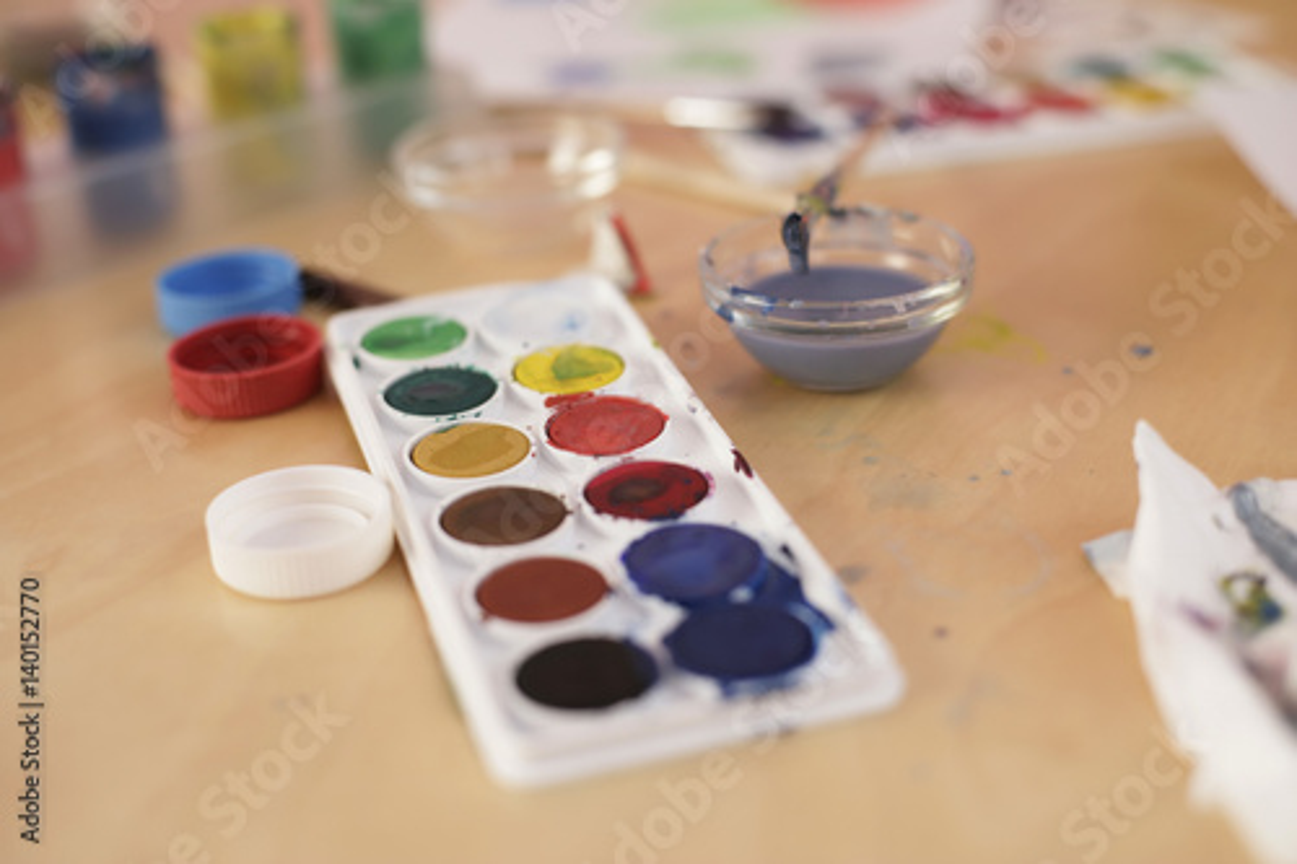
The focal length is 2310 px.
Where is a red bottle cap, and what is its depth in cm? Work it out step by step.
Location: (247, 367)
Opposite edges: (172, 380), (320, 354)
Span in the image = √((320 − 172)² + (380 − 354)²) = 150 px
Physical span ≈ 4.0 cm
Distance from the camera = focal length × physical span / span in the image = 2310 × 4.0 / 150 = 61.6 cm
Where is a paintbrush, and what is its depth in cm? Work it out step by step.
Location: (826, 195)
Opposite edges: (789, 265), (883, 112)
Span in the image = √((883 − 789)² + (265 − 112)²) = 180 px
Physical span ≈ 4.9 cm
Distance from the camera = focal length × physical span / span in the image = 2310 × 4.9 / 180 = 62.9 cm
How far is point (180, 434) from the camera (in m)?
0.61
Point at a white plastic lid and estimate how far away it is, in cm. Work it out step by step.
Location: (299, 530)
Opposite edges: (208, 543), (390, 517)
Span in the image = √((390 − 208)² + (543 − 517)²) = 184 px
Physical span ≈ 4.4 cm
Distance from the camera = focal length × physical span / span in the image = 2310 × 4.4 / 184 = 55.2 cm
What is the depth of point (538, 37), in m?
0.86
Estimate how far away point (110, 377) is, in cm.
63.7
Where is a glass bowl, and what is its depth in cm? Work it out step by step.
Location: (839, 294)
Opposite edges: (706, 299), (971, 286)
Span in the image = √((971 − 706)² + (299 − 286)²) = 265 px
Physical span ≈ 6.9 cm
Distance from the camera = focal length × physical span / span in the image = 2310 × 6.9 / 265 = 60.1 cm
